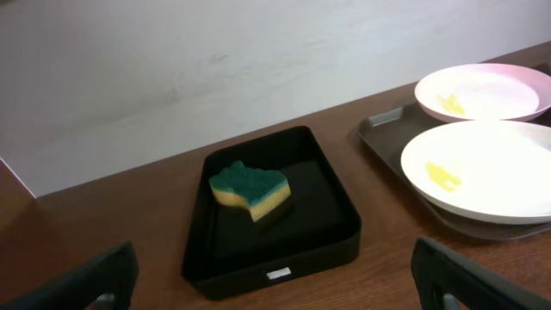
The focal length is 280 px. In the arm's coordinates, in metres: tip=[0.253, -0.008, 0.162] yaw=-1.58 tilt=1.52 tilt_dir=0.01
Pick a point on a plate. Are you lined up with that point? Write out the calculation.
Plate: at (477, 162)
Spot straight below the gripper: below the picture
Gap right in the picture ≈ 0.218 m
Gap up in the picture ≈ 0.235 m
Picture right, in the arm's axes = (cos(yaw), sin(yaw)) = (cos(-1.58), sin(-1.58)) = (-0.009, -1.000)
Picture up, in the arm's axes = (-sin(yaw), cos(yaw)) = (1.000, -0.009)
Move = gap right × picture right + gap up × picture up = 0.218 × (-0.009, -1.000) + 0.235 × (1.000, -0.009) = (0.233, -0.220) m
New position = tip + move = (0.253, -0.008) + (0.233, -0.220) = (0.486, -0.228) m
Distance to move = √(0.233² + (-0.220)²) = 0.320 m
Lined up (within 0.02 m)? 0.320 ≥ 0.02, so no
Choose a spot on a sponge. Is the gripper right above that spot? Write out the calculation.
Sponge: at (250, 189)
Spot straight below the gripper: below the picture
Gap right in the picture ≈ -0.075 m
Gap up in the picture ≈ 0.250 m
Picture right, in the arm's axes = (cos(yaw), sin(yaw)) = (cos(-1.58), sin(-1.58)) = (-0.009, -1.000)
Picture up, in the arm's axes = (-sin(yaw), cos(yaw)) = (1.000, -0.009)
Move = gap right × picture right + gap up × picture up = -0.075 × (-0.009, -1.000) + 0.250 × (1.000, -0.009) = (0.251, 0.073) m
New position = tip + move = (0.253, -0.008) + (0.251, 0.073) = (0.504, 0.065) m
Distance to move = √(0.251² + 0.073²) = 0.261 m
Lined up (within 0.02 m)? 0.261 ≥ 0.02, so no
